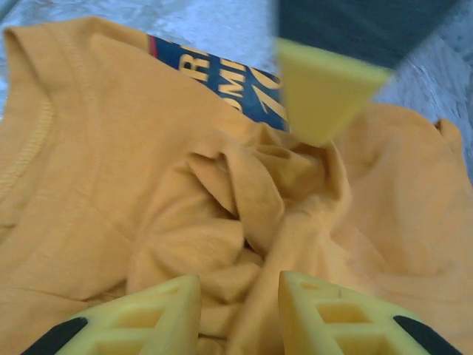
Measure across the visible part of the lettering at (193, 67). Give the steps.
Real span ≈ 1.5 cm
Endpoints: (191, 76), (197, 58)
Span in pixels = √((197 − 191)² + (76 − 58)²) = 19 px
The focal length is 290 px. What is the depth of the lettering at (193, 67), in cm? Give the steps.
Distance = focal length × real span ÷ span in pixels = 290 × 1.5 ÷ 19 = 22.9 cm
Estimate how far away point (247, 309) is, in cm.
12.2
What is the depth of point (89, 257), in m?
0.136
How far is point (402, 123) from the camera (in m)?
0.365
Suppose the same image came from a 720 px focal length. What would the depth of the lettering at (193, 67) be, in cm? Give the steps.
Distance = focal length × real span ÷ span in pixels = 720 × 1.5 ÷ 19 = 56.8 cm
